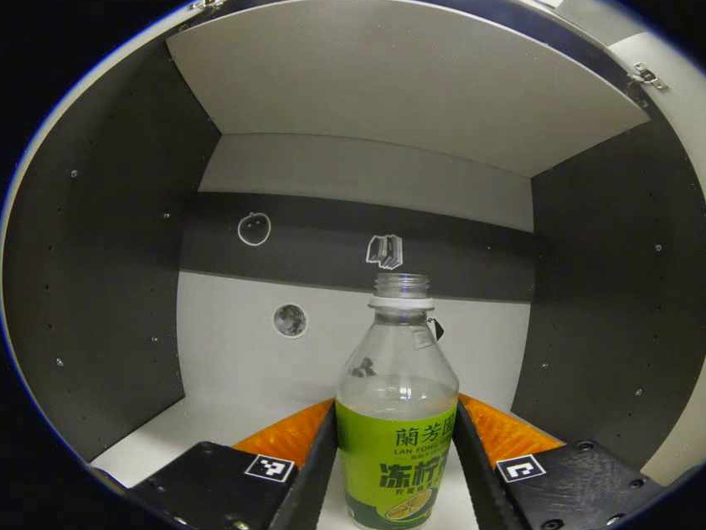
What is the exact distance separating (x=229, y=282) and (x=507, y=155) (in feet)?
1.296

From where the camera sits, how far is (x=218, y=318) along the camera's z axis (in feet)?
0.931

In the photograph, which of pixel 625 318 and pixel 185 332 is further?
pixel 185 332

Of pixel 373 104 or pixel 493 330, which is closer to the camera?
pixel 373 104

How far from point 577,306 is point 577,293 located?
18mm

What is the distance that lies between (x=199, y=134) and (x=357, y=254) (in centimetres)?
26.5

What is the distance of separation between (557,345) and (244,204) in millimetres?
424

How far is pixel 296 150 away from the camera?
30.4cm

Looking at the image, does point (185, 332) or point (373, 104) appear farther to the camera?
point (185, 332)

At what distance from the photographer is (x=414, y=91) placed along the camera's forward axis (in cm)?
21.3

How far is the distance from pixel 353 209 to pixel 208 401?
1.103 feet

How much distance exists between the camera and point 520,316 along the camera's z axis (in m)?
0.307

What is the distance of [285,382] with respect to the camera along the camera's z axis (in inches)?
11.20

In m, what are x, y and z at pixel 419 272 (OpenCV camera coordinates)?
(0.077, 0.010, 0.300)

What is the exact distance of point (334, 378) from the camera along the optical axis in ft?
0.945

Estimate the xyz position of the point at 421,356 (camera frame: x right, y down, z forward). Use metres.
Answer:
(0.030, 0.047, 0.111)

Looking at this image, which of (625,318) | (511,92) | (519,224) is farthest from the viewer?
(519,224)

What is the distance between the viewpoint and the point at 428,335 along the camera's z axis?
0.396 ft

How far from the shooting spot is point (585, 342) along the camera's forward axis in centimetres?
19.5

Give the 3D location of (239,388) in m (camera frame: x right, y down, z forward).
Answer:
(-0.149, 0.168, 0.280)

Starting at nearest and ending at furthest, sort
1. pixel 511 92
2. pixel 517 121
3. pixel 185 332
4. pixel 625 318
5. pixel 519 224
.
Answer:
pixel 625 318, pixel 511 92, pixel 517 121, pixel 185 332, pixel 519 224

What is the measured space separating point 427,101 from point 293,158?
0.565 feet

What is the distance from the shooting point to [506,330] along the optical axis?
0.304 m
